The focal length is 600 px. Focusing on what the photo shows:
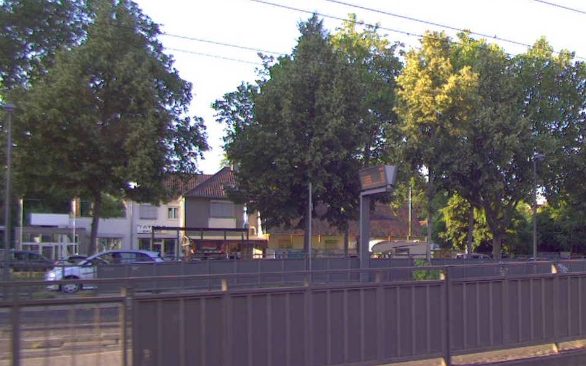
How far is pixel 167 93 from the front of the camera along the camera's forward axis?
36.4 meters

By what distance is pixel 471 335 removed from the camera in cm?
575

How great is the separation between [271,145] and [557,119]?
63.1 ft

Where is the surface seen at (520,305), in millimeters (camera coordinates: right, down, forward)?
(2387, 1229, 5953)

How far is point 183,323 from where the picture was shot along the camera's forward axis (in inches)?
192

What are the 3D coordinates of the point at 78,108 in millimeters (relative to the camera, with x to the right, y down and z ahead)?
(-8336, -2756, 26305)

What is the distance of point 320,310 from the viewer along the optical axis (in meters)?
5.26

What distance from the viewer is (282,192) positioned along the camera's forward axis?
97.3 feet

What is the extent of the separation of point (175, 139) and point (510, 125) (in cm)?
1966

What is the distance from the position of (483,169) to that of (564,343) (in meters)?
27.3

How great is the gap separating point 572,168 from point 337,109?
60.9ft

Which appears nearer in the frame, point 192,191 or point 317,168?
point 317,168

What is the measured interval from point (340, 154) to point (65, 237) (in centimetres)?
3696

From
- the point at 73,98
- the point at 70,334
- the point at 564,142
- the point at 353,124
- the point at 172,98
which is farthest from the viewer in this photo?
the point at 564,142

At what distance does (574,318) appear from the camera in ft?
20.3

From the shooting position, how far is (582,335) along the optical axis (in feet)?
20.4

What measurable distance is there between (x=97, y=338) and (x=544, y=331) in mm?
5838

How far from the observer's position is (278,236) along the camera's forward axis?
2193 inches

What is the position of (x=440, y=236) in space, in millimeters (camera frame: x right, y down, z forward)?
(15543, 5382, 61711)

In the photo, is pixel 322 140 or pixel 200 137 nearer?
pixel 322 140

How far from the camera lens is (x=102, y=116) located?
1158 inches

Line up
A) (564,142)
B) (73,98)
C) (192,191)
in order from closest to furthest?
1. (73,98)
2. (564,142)
3. (192,191)

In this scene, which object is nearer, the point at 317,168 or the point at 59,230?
the point at 317,168
